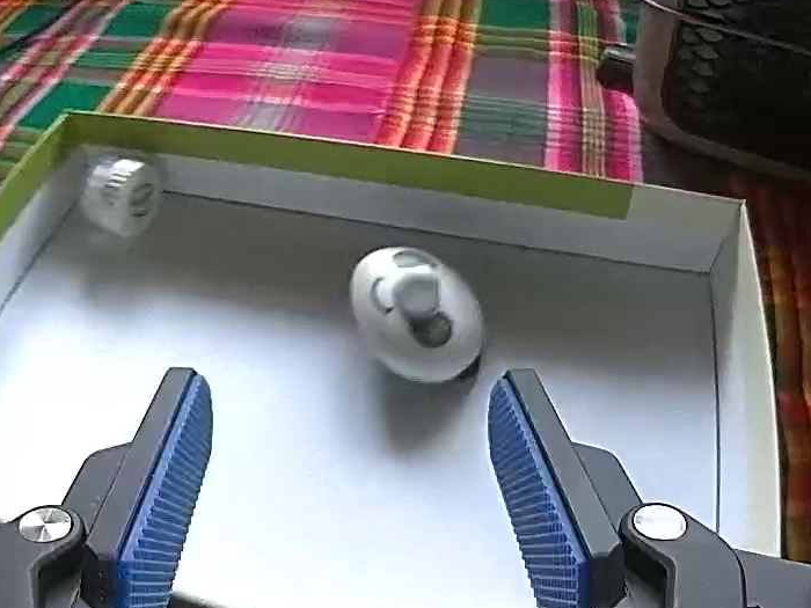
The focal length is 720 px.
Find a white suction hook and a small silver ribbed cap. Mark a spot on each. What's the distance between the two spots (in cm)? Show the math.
White suction hook: pixel (416, 314), depth ≈ 19.5 cm
Small silver ribbed cap: pixel (121, 192), depth ≈ 23.6 cm
Gap in the image plane ≈ 10.2 cm
Depth gap = 23.6 - 19.5 = 4.1 cm
Total distance = √(gap in the image plane² + depth gap²) = √(10.2² + 4.1²) = 11.0 cm
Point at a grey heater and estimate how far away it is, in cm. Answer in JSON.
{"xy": [796, 5], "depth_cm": 20.1}
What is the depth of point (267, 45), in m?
0.34
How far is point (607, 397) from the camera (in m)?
0.19
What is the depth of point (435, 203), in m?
0.23
